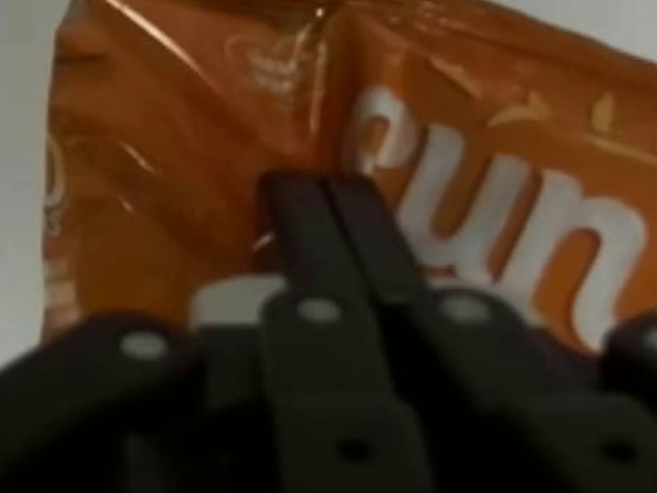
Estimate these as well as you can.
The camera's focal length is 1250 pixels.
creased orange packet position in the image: 467,96
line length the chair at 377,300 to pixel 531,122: no chair visible
